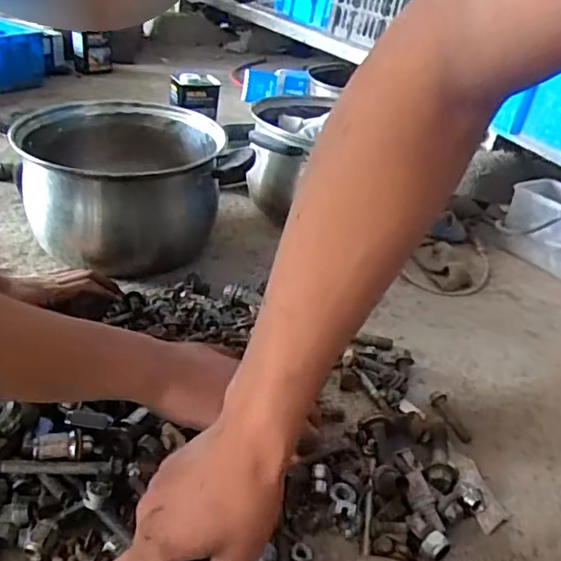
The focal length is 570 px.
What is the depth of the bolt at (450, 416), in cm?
59.3
